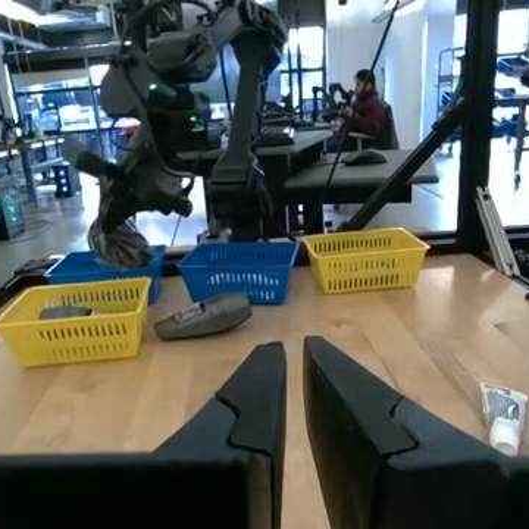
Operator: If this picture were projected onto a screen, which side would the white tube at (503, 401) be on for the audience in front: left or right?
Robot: Right
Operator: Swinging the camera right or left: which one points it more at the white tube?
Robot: Right
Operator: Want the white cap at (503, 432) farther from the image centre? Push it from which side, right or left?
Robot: Left
